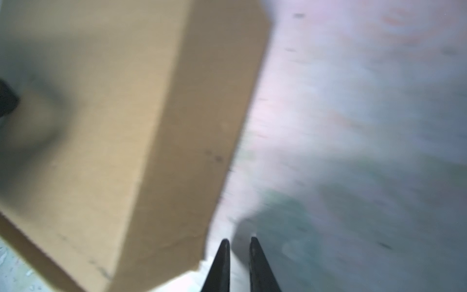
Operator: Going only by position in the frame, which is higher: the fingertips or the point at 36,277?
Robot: The fingertips are higher in the frame.
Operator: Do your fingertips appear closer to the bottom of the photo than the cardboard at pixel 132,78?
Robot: Yes.
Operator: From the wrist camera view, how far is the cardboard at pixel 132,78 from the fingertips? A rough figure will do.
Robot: Estimated at 9 centimeters.
